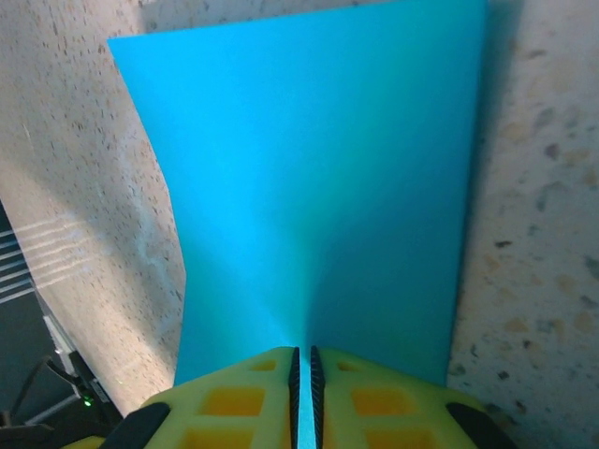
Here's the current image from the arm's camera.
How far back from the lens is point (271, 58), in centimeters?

7.1 centimeters.

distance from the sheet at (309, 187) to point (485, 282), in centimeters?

3.8 centimeters.

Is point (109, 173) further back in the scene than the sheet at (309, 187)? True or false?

True.

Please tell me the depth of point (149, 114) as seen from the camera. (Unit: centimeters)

11.2 centimeters.

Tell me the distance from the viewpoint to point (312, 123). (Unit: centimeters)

7.0 centimeters.

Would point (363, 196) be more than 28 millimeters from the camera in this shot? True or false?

True.

